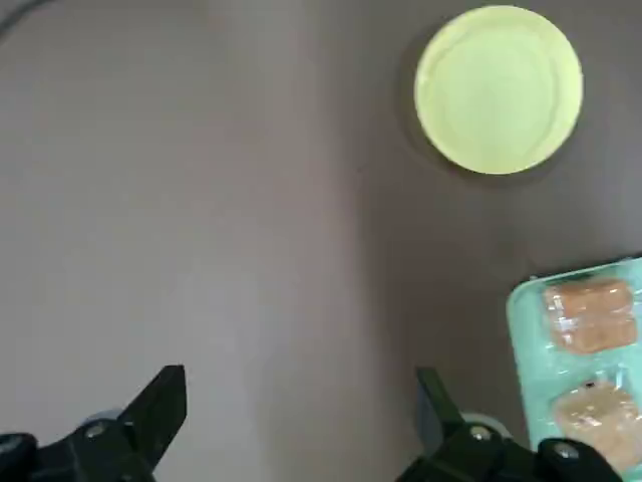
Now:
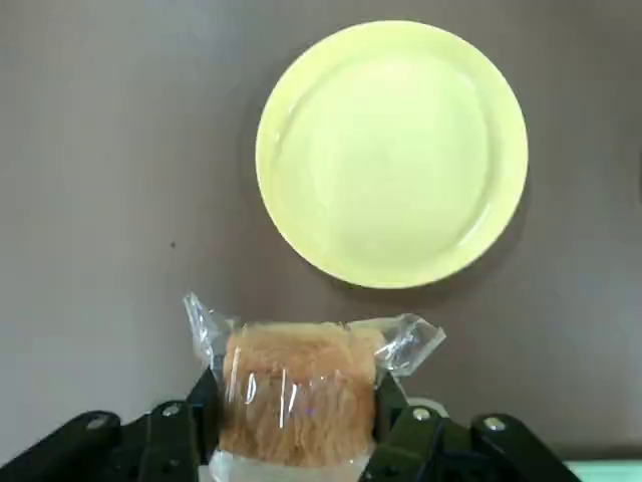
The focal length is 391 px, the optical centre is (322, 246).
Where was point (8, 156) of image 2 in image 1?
[235, 124]
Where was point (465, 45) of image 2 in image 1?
[539, 17]
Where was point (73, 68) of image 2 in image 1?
[272, 59]
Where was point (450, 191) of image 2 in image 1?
[534, 111]
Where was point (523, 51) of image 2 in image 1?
[570, 16]
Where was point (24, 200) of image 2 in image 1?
[252, 153]
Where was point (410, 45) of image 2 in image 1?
[502, 21]
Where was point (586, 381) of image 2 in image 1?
[624, 216]
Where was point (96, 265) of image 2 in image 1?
[310, 189]
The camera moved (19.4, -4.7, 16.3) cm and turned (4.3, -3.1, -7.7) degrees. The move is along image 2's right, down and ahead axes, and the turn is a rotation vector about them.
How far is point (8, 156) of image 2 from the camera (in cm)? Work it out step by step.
Match in image 1: (235, 124)
Lens distortion: small
Corrected for the turn = (235, 124) rotated by (-4.3, 3.1, 7.7) degrees = (273, 148)
Parallax in x = 273 − 8 = 265 px
Pixels from centre = 273 − 322 = -49 px
Depth = (focal length × move right − pixels from centre × move ahead) ÷ parallax = (391 × 19.4 − (-49) × 16.3) ÷ 265 = (7585.4 − (-798.7)) ÷ 265 = 8384.1 ÷ 265 = 31.6 cm
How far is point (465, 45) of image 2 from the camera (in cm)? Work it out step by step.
Match in image 1: (539, 17)
Lens distortion: small
Corrected for the turn = (539, 17) rotated by (-4.3, 3.1, 7.7) degrees = (586, 80)
Parallax in x = 586 − 465 = 121 px
Pixels from centre = 586 − 322 = 264 px
Depth = (focal length × move right − pixels from centre × move ahead) ÷ parallax = (391 × 19.4 − 264 × 16.3) ÷ 121 = (7585.4 − 4303.2) ÷ 121 = 3282.2 ÷ 121 = 27.1 cm
